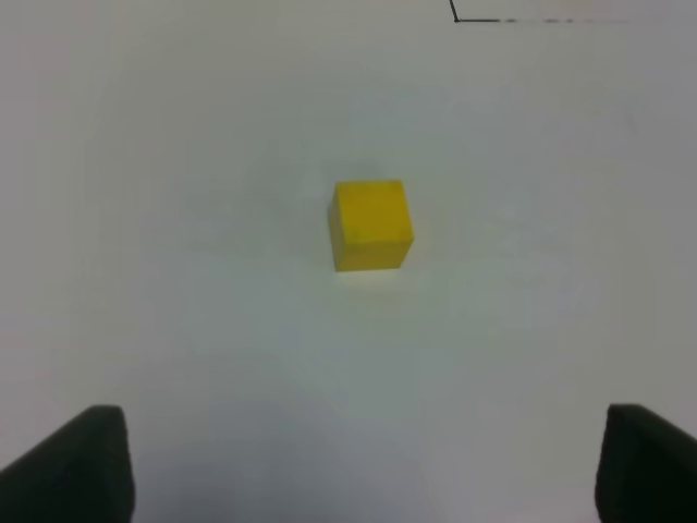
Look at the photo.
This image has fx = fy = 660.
How far does the hand have to reach forward to get level with the yellow cube? -> 9.1 inches
